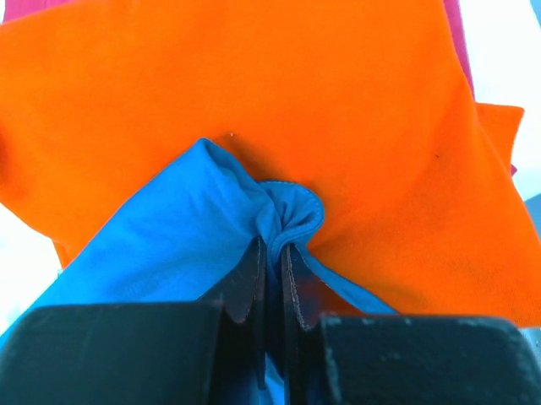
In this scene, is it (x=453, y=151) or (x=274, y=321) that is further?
(x=453, y=151)

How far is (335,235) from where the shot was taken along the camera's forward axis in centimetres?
14.7

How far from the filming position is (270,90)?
140 mm

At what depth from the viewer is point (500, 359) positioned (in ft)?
0.100

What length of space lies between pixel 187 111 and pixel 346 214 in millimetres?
82

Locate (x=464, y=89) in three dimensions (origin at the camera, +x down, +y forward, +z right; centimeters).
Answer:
(-5.2, 14.5, 8.2)

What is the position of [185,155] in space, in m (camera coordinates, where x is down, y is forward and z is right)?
(-0.022, 0.138, -0.038)

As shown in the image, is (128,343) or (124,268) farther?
(124,268)

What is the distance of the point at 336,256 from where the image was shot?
14.8 cm

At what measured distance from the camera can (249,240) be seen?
137 millimetres

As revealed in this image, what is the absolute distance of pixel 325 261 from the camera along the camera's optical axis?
0.486ft

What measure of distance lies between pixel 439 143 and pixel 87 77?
0.500 ft

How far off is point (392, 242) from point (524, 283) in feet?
0.193

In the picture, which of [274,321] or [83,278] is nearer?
[274,321]

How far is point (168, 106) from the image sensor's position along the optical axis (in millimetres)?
140

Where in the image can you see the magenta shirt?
(456, 34)

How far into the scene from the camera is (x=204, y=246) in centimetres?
13.7

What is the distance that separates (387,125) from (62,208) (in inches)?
5.79
